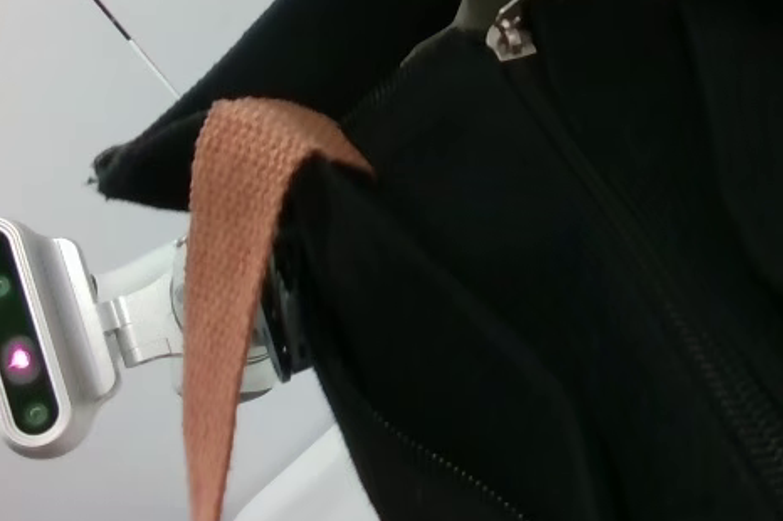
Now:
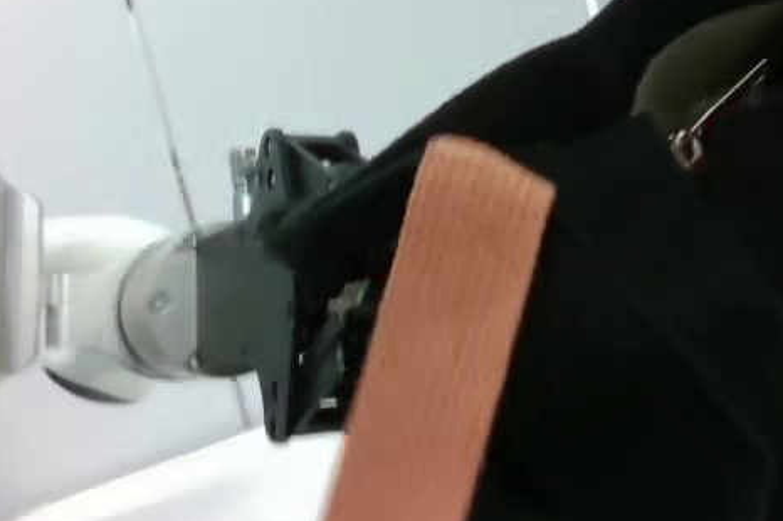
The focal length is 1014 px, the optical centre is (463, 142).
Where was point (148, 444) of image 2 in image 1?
[309, 412]
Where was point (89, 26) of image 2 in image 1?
[97, 68]
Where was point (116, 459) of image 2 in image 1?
[287, 435]
